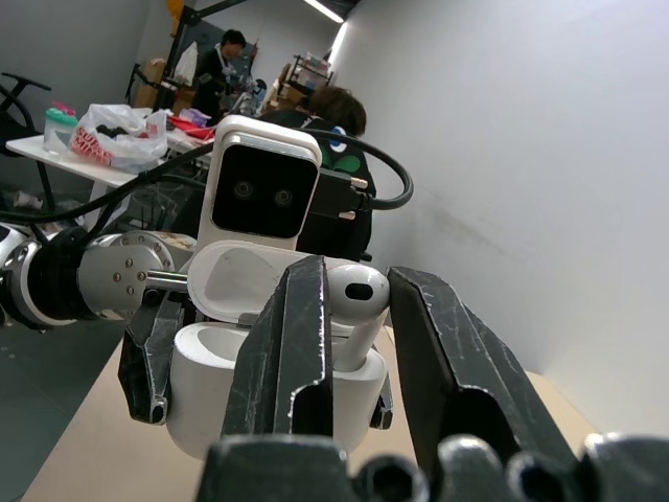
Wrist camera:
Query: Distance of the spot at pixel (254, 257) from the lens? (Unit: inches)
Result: 6 inches
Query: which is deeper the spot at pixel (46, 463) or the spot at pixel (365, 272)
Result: the spot at pixel (46, 463)
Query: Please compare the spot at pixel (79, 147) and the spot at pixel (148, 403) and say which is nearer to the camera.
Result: the spot at pixel (148, 403)
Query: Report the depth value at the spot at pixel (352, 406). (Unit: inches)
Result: 4 inches
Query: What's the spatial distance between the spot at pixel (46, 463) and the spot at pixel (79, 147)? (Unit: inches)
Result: 50 inches
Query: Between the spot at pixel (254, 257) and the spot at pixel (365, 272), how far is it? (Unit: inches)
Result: 3 inches
